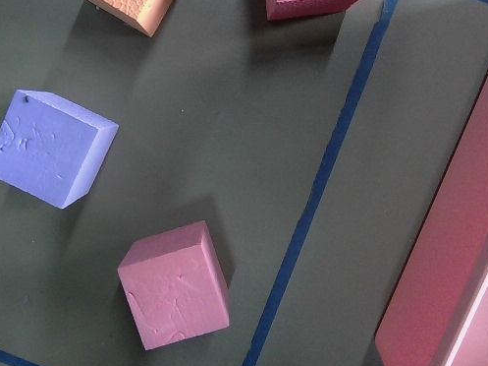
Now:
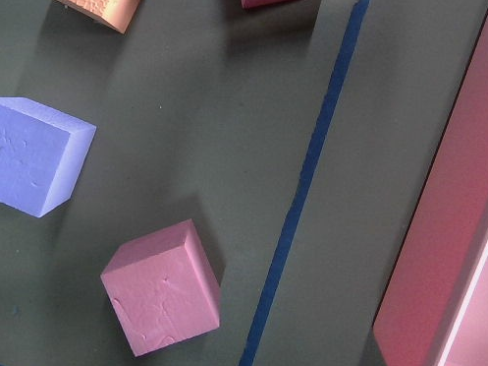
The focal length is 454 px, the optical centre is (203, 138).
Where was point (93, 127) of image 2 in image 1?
[116, 125]
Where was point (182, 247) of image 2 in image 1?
[198, 246]
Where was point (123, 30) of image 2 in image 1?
[151, 34]
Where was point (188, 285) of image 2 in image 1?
[201, 283]
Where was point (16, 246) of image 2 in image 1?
[32, 236]
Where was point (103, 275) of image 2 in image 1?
[120, 269]
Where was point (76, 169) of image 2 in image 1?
[97, 165]
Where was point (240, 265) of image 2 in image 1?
[249, 268]
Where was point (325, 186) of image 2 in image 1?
[337, 196]
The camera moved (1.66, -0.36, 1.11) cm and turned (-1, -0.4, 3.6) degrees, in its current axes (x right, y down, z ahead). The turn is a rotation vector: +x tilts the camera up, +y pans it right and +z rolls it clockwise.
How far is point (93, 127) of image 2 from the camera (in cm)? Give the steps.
Same point in image 1: (116, 125)
Lens distortion: small
Corrected for the turn = (116, 125) rotated by (1, 0.4, -3.6) degrees = (118, 122)
Parallax in x = 118 - 93 = 25 px
Pixels from centre = 118 - 203 = -85 px
Depth = (focal length × move right - pixels from centre × move ahead) / parallax = (454 × 1.66 - (-85) × 1.11) / 25 = (753.64 - (-94.35)) / 25 = 847.99 / 25 = 33.9 cm
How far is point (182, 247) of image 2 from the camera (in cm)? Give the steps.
Same point in image 1: (198, 246)
Lens distortion: small
Corrected for the turn = (198, 246) rotated by (1, 0.4, -3.6) degrees = (208, 238)
Parallax in x = 208 - 182 = 26 px
Pixels from centre = 208 - 203 = 5 px
Depth = (focal length × move right - pixels from centre × move ahead) / parallax = (454 × 1.66 - 5 × 1.11) / 26 = (753.64 - 5.55) / 26 = 748.09 / 26 = 28.8 cm
